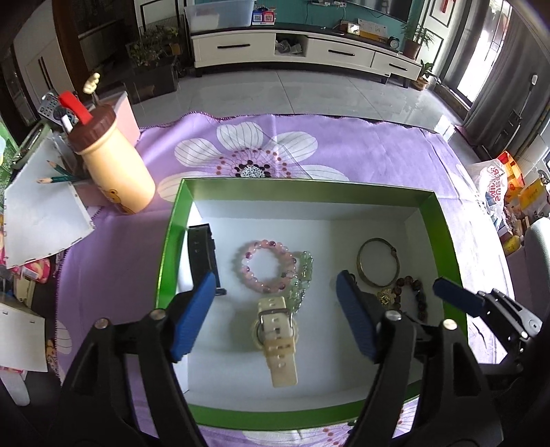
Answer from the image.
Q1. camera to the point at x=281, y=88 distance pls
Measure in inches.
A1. That's 48.8in.

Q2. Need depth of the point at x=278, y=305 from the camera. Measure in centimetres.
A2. Its depth is about 15.4cm.

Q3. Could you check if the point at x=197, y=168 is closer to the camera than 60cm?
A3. yes

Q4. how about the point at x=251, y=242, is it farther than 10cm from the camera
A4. yes

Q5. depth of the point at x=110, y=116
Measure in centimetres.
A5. Roughly 14.6cm.

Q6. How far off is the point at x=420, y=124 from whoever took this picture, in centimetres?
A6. The depth is 125.0cm.

